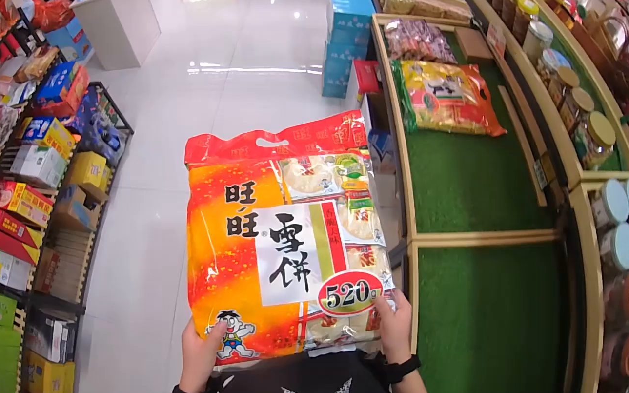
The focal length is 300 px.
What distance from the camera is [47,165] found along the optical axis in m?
0.934

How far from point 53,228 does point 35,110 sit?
796 mm

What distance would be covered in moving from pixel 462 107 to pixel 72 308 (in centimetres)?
209.8

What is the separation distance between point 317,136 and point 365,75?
109.7 cm

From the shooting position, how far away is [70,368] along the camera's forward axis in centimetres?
96.5

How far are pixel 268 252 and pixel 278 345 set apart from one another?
139 mm

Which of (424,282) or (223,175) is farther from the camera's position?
(424,282)

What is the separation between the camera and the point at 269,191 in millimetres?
475

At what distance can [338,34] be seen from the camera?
1486 mm

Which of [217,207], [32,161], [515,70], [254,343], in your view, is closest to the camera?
[254,343]

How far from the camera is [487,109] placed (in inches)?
41.48

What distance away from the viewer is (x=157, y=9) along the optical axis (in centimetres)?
198.1

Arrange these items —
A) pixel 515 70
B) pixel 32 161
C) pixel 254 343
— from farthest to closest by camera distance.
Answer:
1. pixel 32 161
2. pixel 515 70
3. pixel 254 343

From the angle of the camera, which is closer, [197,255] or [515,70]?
[197,255]

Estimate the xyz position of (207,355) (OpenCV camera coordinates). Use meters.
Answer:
(-0.145, 0.230, 0.366)

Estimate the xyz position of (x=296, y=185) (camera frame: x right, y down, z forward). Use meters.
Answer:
(-0.029, -0.018, 0.488)

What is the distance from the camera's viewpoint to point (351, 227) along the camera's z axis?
46.4cm

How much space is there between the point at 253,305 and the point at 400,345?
0.776 ft

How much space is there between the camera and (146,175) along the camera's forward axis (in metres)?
1.551

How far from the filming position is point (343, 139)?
0.563 meters

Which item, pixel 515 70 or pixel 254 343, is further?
pixel 515 70

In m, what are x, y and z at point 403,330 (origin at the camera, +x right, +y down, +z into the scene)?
(0.144, 0.205, 0.417)

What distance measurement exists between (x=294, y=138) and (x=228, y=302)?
0.326 meters
